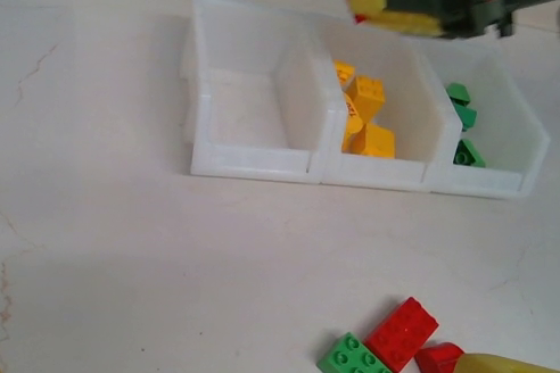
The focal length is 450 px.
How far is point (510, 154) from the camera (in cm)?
48.1
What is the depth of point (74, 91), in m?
0.429
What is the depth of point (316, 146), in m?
0.397
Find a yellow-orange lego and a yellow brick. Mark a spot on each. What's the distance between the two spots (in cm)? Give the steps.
Yellow-orange lego: at (367, 93), depth ≈ 47.2 cm
Yellow brick: at (373, 140), depth ≈ 44.5 cm
Gap across the image ≈ 5.4 cm
Depth gap = 47.2 - 44.5 = 2.7 cm
Distance = √(gap across the image² + depth gap²) = √(5.4² + 2.7²) = 6.0 cm
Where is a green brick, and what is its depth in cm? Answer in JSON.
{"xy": [351, 366], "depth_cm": 32.5}
